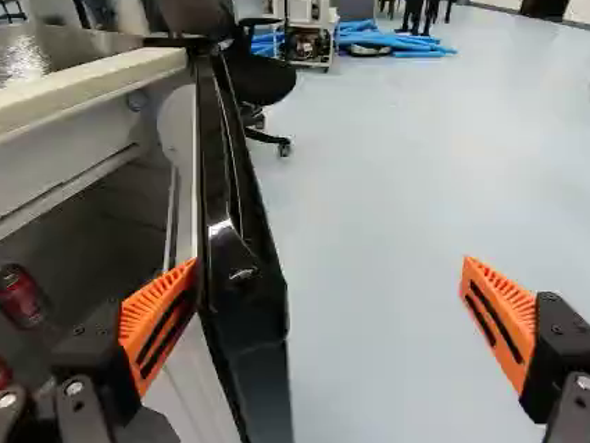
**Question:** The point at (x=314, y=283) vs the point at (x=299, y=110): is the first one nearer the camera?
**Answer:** Yes

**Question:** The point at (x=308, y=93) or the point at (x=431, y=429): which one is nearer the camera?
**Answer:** The point at (x=431, y=429)

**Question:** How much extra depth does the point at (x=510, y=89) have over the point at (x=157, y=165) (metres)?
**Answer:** 2.02 metres

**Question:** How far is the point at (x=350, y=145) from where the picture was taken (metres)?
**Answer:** 1.92 metres

